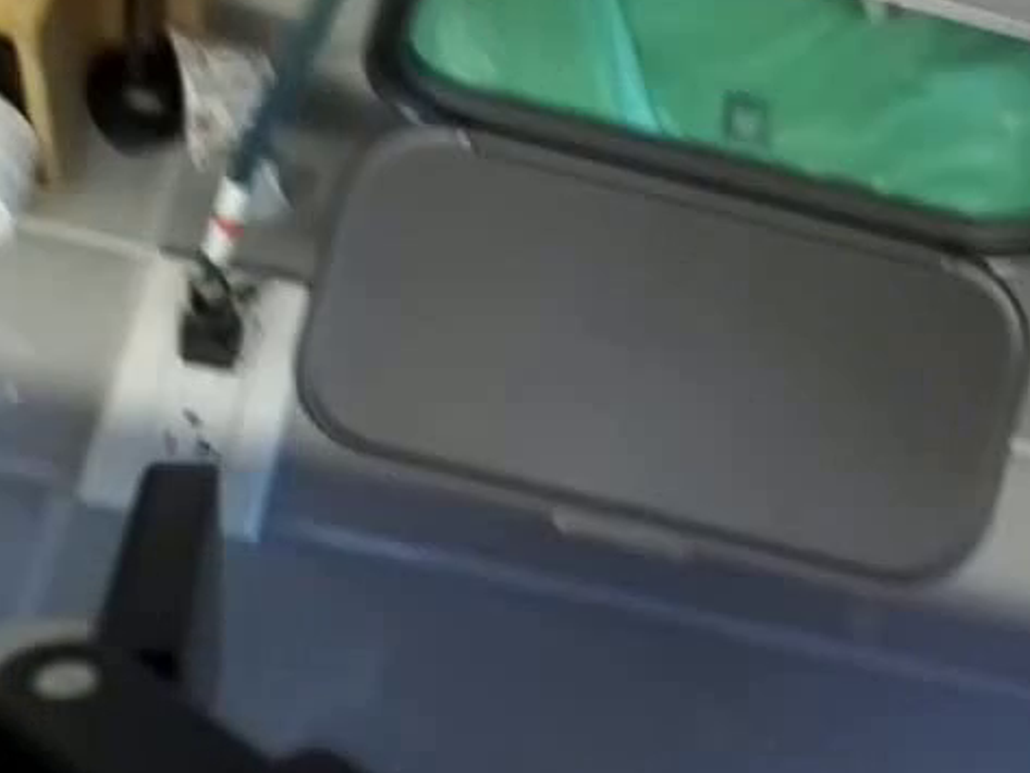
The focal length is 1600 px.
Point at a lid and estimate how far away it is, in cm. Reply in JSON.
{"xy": [654, 353], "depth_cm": 51.2}
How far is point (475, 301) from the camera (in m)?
0.511
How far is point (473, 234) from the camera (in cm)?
51.8
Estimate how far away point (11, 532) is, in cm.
60.1
